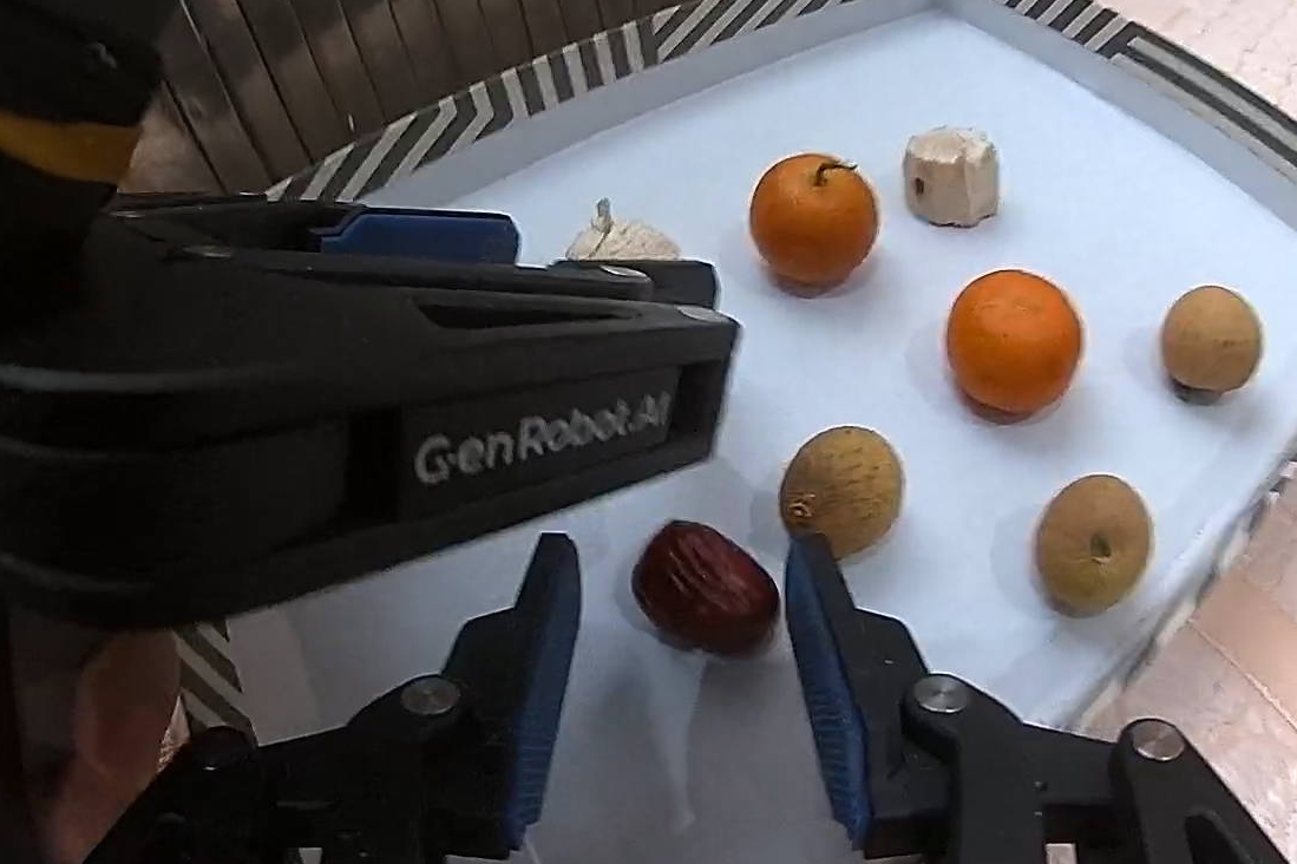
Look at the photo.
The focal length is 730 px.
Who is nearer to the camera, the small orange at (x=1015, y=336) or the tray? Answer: The tray is nearer the lens.
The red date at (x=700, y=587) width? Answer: Close to 26 millimeters.
